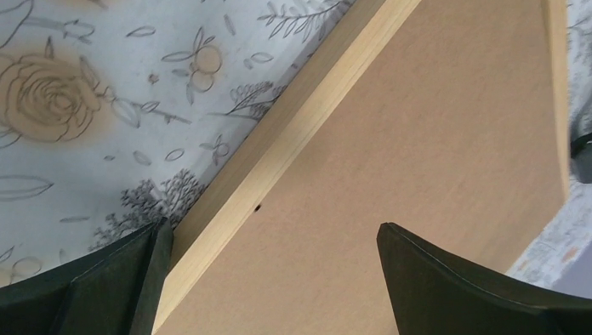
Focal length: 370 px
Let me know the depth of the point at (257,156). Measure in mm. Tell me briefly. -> In camera coordinates, the point at (257,156) has a depth of 149 millimeters.
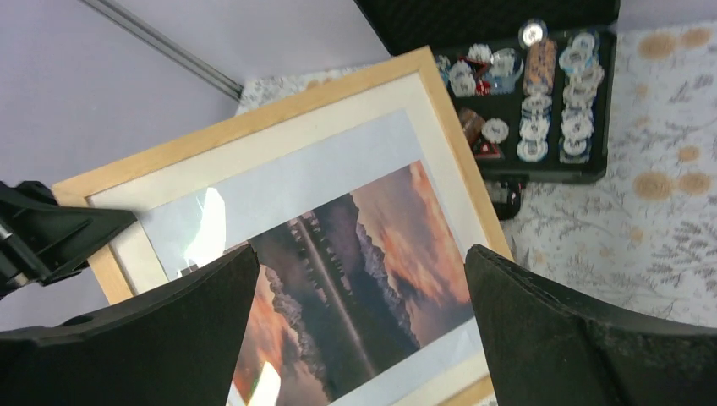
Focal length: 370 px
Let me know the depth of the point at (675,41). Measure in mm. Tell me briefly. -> In camera coordinates, the point at (675,41) has a depth of 489 millimeters.
